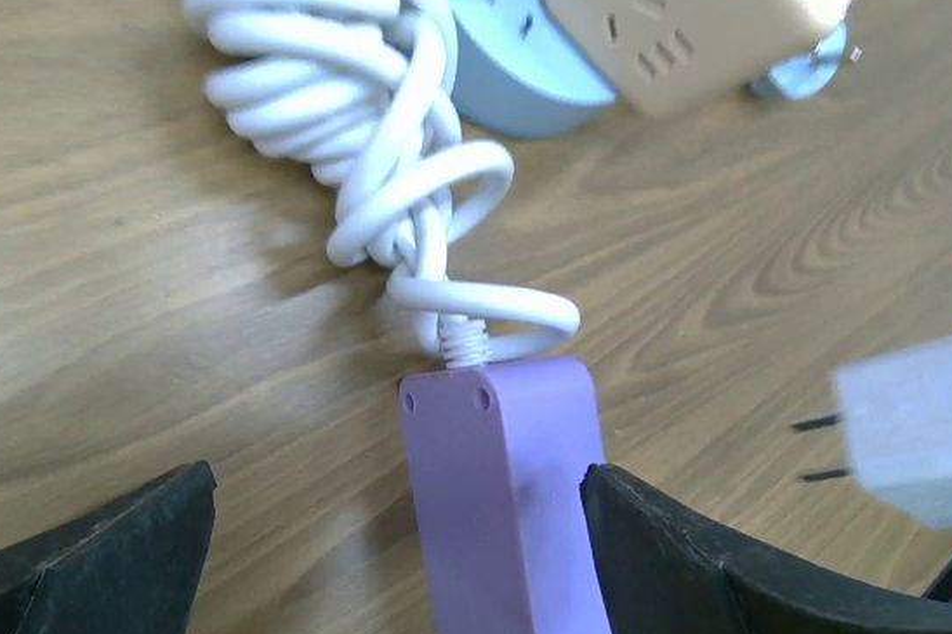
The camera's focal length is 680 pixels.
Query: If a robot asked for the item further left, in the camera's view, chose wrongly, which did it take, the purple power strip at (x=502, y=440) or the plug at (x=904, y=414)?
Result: the plug
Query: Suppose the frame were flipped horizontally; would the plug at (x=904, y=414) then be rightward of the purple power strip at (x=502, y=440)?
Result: no
